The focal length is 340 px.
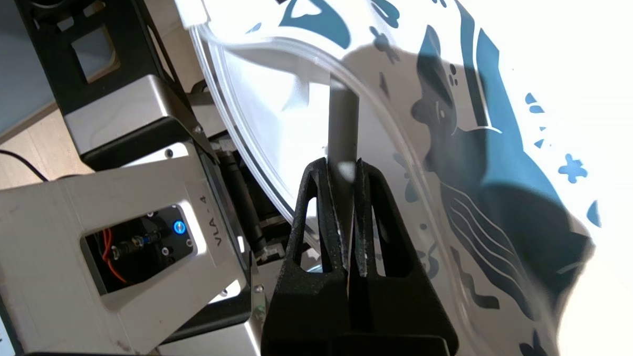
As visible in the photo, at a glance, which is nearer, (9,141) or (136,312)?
(136,312)

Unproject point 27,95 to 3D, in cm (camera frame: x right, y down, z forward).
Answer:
(-90.7, -26.0, 105.1)

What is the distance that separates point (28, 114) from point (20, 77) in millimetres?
276

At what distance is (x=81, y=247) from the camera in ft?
0.74

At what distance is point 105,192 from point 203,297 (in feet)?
0.45

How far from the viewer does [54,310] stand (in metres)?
0.20

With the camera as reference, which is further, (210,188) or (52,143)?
(52,143)

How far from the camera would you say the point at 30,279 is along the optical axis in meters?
0.19

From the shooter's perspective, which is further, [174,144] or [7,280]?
[174,144]

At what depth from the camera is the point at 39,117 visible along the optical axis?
1212 millimetres

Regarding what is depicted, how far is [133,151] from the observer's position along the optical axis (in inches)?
16.26

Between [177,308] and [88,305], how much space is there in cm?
8.7

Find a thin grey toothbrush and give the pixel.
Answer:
(343, 117)

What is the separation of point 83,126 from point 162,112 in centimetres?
10.9

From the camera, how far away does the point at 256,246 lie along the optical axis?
0.50 meters

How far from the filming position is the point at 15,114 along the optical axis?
1.14 metres

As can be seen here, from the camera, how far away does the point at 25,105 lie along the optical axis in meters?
1.10

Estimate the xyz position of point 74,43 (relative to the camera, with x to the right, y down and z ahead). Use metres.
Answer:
(-0.303, -0.168, 0.420)
